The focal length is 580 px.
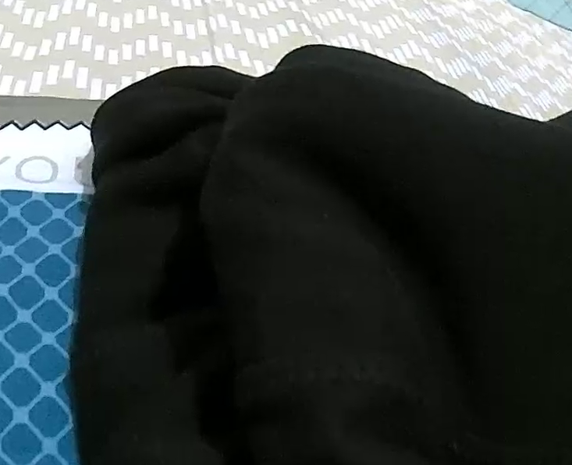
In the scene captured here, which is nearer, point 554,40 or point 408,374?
point 408,374

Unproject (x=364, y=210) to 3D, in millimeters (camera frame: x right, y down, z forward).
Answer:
(20, -6, 148)

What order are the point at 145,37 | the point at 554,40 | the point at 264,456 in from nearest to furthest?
the point at 264,456 < the point at 145,37 < the point at 554,40

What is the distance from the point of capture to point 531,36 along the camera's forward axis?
0.501 metres

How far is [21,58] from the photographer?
0.826 ft

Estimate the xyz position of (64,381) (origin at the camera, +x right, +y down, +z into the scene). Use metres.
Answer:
(-0.065, 0.041, 0.157)

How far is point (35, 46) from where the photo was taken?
0.862 feet

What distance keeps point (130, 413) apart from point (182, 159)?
0.251 ft

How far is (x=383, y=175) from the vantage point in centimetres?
14.8

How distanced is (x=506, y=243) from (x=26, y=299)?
0.144 metres

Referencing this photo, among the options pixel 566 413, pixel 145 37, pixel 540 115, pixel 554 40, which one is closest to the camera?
pixel 566 413

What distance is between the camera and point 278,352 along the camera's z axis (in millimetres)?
129

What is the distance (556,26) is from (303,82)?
540 mm

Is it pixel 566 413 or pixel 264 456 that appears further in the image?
pixel 566 413

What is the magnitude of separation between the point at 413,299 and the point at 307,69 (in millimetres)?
68

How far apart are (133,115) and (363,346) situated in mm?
111

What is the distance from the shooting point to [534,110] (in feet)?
1.255

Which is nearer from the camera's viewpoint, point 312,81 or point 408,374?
point 408,374

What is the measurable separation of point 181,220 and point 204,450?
0.067 meters

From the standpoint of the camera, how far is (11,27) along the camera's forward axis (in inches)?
10.47

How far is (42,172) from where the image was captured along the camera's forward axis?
20.9 cm

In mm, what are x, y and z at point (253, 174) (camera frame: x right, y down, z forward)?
(-8, -15, 148)

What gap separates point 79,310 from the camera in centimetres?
16.5
